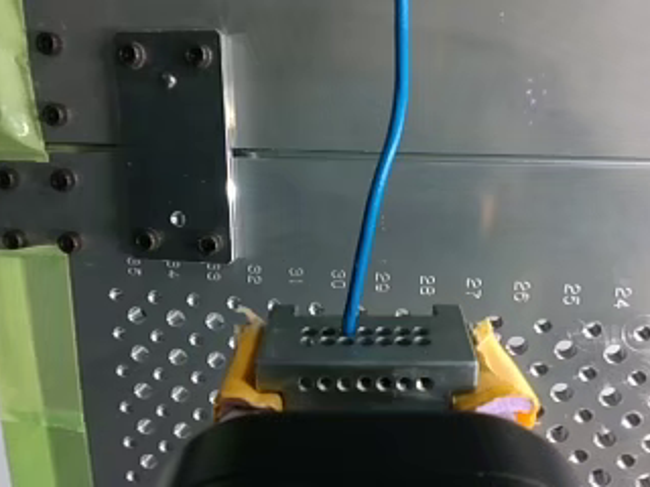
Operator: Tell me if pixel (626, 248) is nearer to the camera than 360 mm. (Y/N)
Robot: Y
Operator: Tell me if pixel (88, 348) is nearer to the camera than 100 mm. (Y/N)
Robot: N
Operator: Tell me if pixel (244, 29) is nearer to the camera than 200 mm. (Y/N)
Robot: N
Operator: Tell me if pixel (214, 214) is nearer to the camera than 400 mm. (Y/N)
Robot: Y
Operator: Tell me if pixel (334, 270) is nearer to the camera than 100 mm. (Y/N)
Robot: N
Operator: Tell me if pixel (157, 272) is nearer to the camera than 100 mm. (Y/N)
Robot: N
